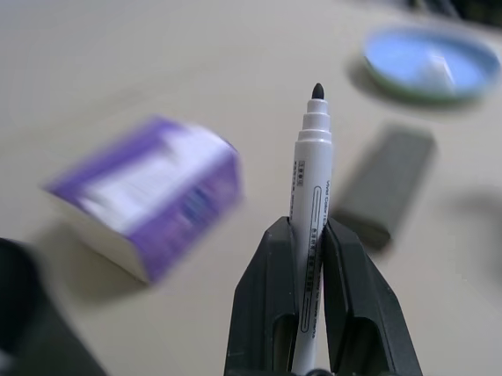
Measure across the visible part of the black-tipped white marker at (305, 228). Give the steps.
Real size ≈ 1.1 cm
Edges: (291, 227), (322, 230)
Size in pixels = √((322 − 291)² + (230 − 227)²) = 31 px
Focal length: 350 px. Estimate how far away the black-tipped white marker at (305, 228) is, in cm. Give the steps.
Distance = focal length × real size / size in pixels = 350 × 1.1 / 31 = 12.4 cm
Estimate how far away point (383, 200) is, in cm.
28.6
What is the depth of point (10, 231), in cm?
30.5
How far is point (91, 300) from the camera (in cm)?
26.1
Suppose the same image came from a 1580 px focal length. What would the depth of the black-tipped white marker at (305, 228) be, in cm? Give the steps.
Distance = focal length × real size / size in pixels = 1580 × 1.1 / 31 = 56.1 cm
